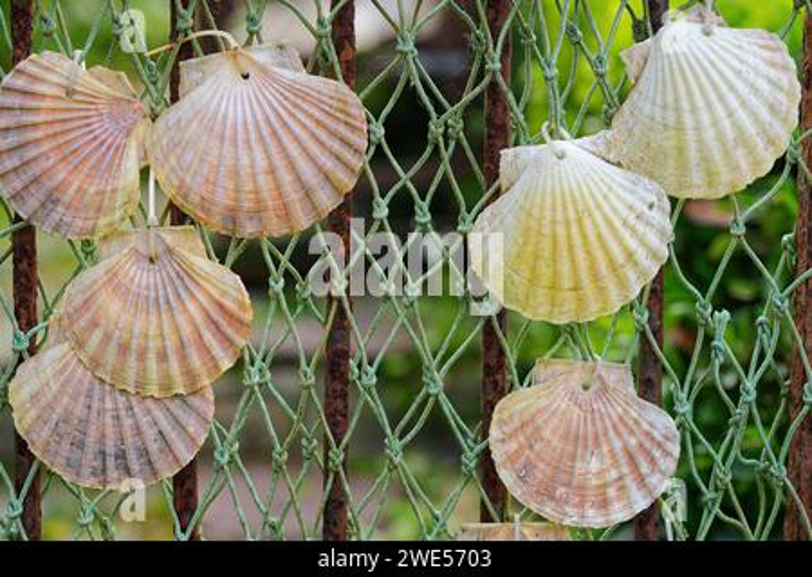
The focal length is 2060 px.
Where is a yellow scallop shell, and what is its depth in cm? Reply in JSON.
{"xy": [569, 233], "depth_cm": 114.0}
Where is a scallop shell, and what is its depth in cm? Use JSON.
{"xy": [258, 145], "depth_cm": 113.1}
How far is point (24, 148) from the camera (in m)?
1.132
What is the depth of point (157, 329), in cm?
114.2
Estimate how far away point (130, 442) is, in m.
1.160
